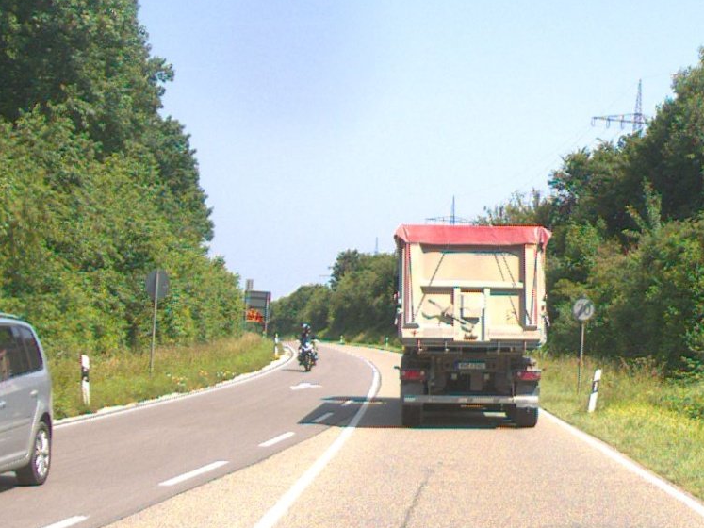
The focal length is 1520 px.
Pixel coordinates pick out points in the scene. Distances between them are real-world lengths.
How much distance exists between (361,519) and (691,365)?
25651 millimetres

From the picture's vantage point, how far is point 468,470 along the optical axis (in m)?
18.1

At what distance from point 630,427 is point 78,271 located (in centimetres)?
3103

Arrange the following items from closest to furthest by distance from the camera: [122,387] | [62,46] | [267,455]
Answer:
[267,455], [122,387], [62,46]

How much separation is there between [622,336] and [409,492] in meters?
44.1

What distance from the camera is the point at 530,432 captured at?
85.5 feet

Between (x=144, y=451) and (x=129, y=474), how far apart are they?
3990 millimetres

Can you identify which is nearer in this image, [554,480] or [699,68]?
[554,480]

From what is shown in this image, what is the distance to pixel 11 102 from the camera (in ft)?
217

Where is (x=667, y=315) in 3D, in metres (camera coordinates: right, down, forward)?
(8.90, 1.36, 42.39)

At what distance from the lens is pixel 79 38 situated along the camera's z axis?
6267cm

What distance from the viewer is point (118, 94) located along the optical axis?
269 feet

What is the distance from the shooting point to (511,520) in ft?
43.1

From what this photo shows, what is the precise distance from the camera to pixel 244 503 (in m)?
14.6

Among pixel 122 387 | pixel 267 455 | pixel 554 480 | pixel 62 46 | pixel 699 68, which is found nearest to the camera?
pixel 554 480

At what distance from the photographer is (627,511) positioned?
13.9 m

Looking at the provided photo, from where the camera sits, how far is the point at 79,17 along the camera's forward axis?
206 ft

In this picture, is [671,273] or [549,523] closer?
[549,523]

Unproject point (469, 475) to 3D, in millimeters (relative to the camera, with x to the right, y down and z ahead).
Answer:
(1362, 2343, 17602)

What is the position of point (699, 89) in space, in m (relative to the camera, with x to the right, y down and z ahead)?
(17.62, -8.54, 76.33)

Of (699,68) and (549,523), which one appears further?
(699,68)

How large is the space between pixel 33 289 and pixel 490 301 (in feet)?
76.7

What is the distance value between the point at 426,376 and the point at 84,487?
34.4 ft
